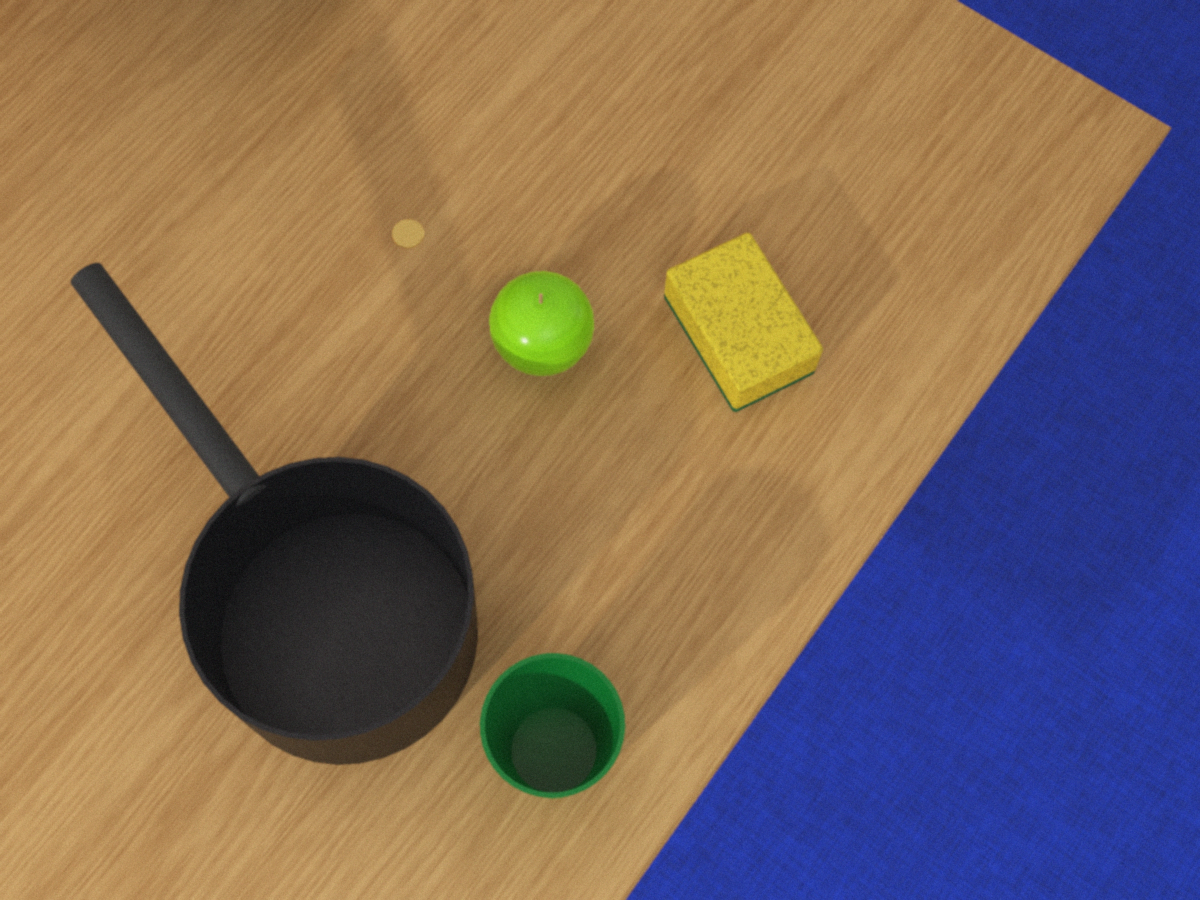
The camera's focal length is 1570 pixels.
> How far is the sponge at <742, 322> from where the picture was taken?
1. 1039 millimetres
2. 1562 millimetres
1
> Find the depth of the cup at <552, 725>.
1. 977 millimetres
2. 1873 millimetres
1
> Depth to the coin at <408, 233>, please.
1. 1905 millimetres
2. 1101 millimetres
2
> Checking: how far is the point at <223, 466> from my camera right now?
1. 1970 millimetres
2. 935 millimetres
2
> Give the depth of the pot at <311, 581> relative to the camera.
1. 1007 millimetres
2. 512 millimetres
1
